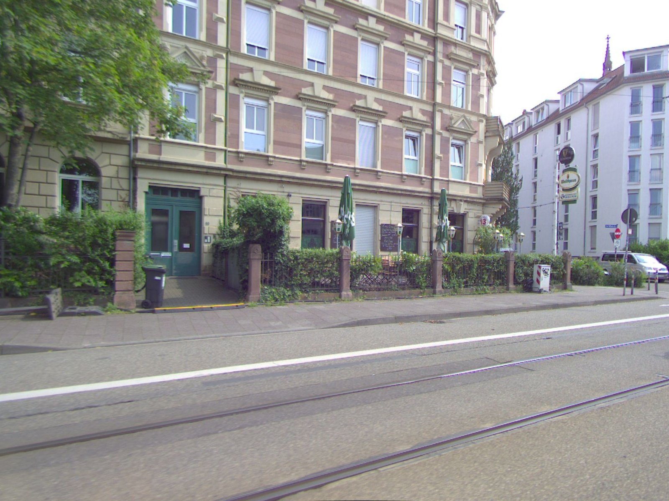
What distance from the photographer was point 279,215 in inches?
430

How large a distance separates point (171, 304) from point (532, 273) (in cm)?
1229

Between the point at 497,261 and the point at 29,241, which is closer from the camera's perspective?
the point at 29,241

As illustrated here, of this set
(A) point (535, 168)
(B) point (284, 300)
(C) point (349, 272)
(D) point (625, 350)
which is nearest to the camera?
(D) point (625, 350)

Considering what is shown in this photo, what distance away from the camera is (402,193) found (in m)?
19.9

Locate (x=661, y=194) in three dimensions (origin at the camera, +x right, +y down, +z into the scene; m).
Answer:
(26.03, -4.30, 31.00)

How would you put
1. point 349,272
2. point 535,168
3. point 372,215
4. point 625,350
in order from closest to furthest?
point 625,350 < point 349,272 < point 372,215 < point 535,168

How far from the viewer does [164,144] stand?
1515cm

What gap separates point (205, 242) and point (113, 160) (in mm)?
3938

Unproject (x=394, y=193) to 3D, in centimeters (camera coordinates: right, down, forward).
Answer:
(290, -266, 1977)

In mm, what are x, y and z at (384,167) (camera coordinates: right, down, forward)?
(2381, -3772, 19403)

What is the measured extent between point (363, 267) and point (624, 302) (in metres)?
8.37

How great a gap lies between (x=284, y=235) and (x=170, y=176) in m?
6.37

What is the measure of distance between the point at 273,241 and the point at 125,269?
348 centimetres

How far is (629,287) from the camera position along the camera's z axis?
56.4 feet

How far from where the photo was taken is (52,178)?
13859 millimetres

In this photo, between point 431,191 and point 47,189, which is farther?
point 431,191

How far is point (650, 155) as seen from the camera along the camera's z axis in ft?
104

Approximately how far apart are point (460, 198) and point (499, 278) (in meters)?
7.18

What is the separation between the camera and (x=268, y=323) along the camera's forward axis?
28.4 feet

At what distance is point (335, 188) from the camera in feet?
60.4

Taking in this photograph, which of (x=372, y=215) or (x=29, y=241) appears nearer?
(x=29, y=241)

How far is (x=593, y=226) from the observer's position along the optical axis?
117 feet
